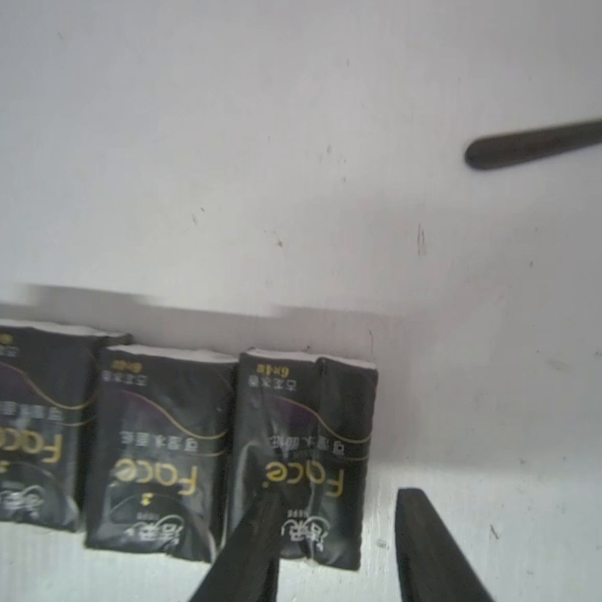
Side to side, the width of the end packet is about 1.6 in.
